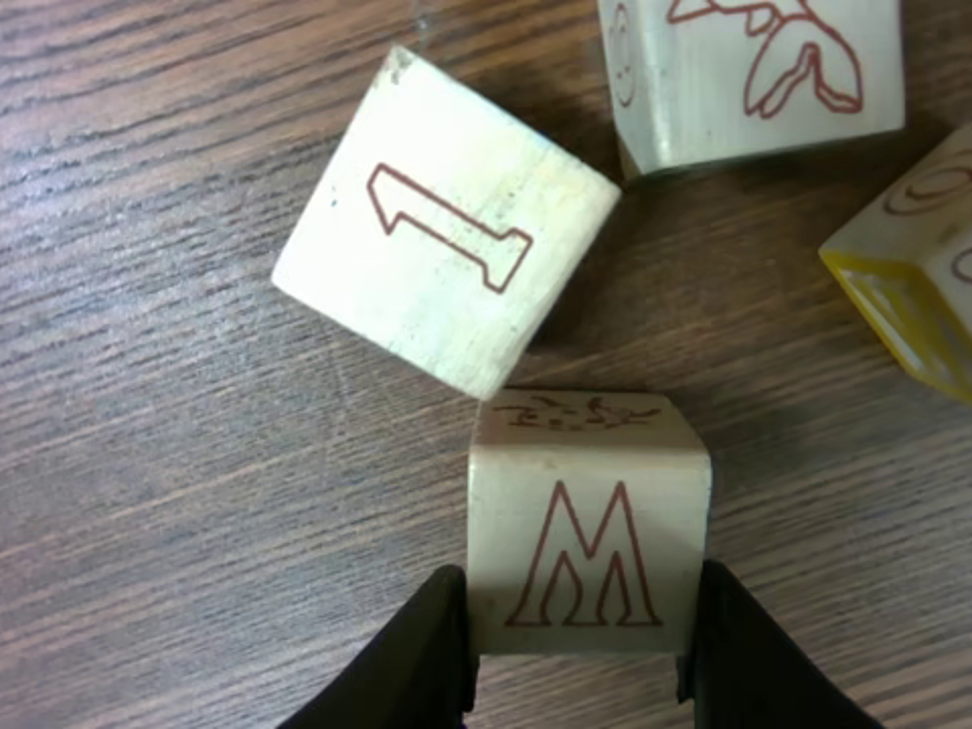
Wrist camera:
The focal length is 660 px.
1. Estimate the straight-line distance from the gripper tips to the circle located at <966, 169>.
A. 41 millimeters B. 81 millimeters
B
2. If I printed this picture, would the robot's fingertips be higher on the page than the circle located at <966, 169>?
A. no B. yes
A
